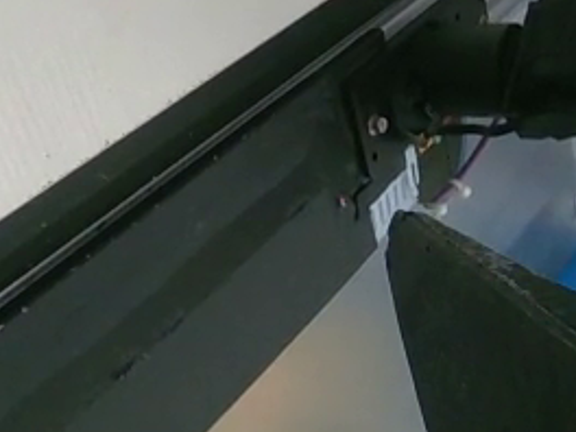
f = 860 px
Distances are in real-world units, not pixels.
How far are the spot at (84,406) and the spot at (339,300) from each other? 8.5 inches
How far are the spot at (502,422) and the spot at (293,330) from each other? 16.2 inches
How far are the spot at (291,169) and the spot at (57,396) from each other? 7.7 inches
